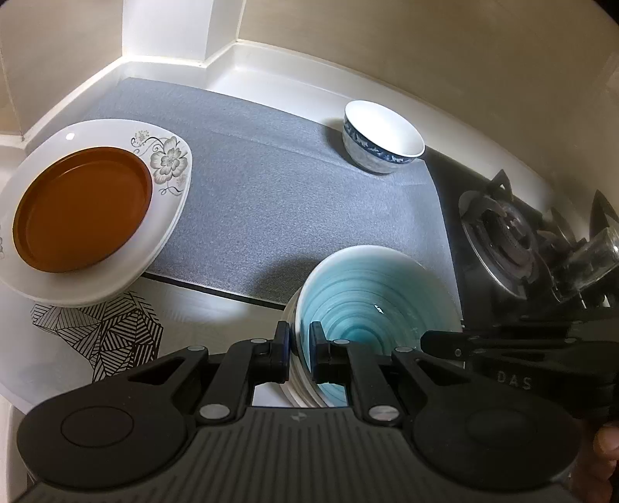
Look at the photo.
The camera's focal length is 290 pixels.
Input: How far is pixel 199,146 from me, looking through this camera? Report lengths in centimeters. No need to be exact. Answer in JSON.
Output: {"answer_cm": 30}
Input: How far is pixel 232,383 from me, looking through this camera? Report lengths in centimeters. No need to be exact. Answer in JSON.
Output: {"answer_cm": 7}
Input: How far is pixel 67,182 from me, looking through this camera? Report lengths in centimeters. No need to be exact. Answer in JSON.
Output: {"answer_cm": 21}
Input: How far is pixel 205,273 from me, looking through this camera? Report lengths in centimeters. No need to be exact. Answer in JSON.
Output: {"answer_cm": 23}
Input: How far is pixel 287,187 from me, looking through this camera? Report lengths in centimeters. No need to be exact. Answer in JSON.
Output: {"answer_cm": 30}
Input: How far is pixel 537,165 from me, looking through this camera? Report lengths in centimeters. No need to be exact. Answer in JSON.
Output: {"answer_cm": 50}
